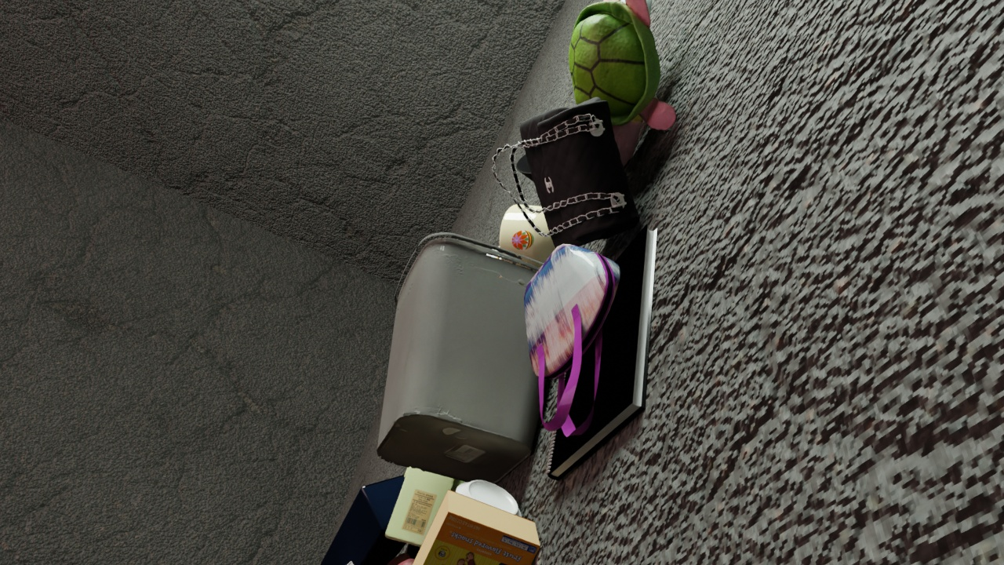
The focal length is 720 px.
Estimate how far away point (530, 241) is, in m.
0.880
